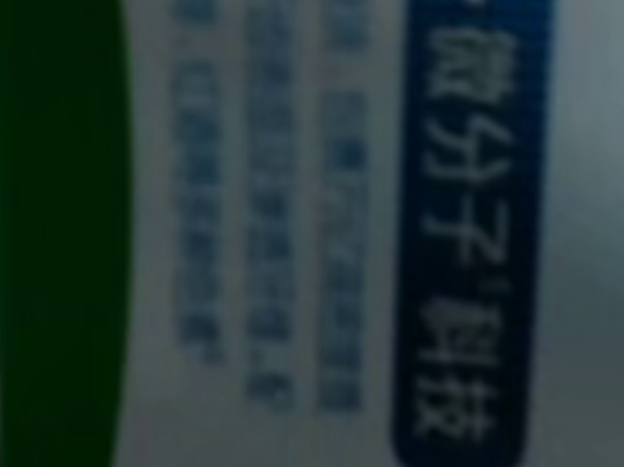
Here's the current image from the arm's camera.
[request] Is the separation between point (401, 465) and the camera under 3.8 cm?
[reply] no
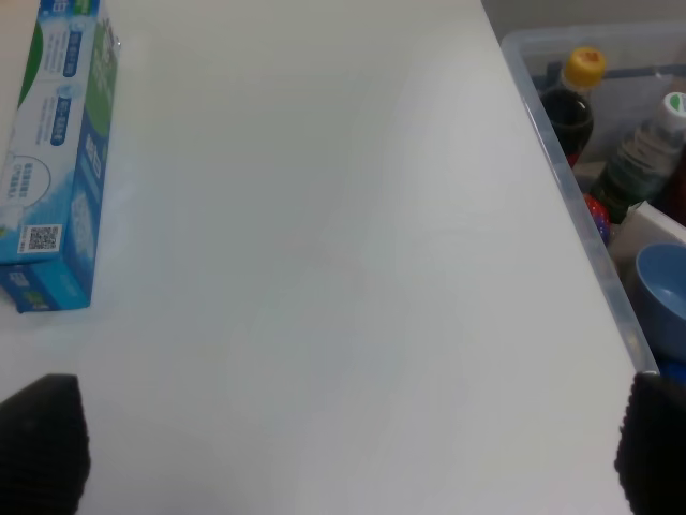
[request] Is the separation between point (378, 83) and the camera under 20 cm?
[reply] no
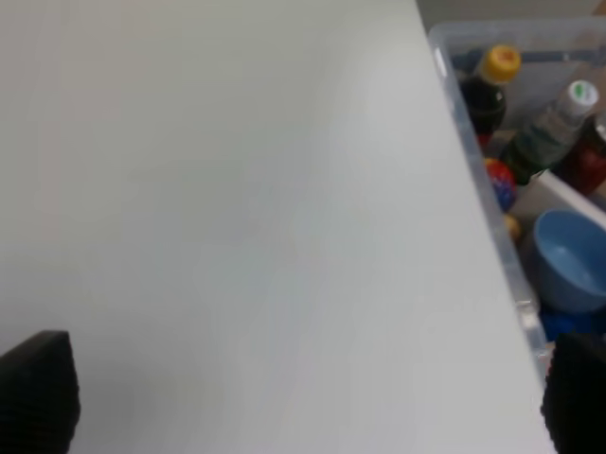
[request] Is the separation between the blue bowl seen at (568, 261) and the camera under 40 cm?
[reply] no
